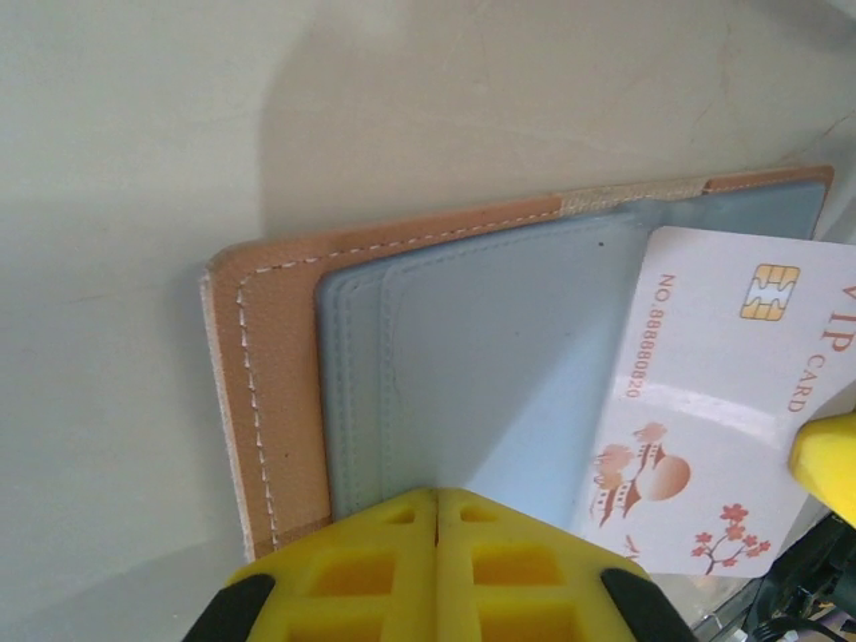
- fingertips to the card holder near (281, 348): 0.044 meters
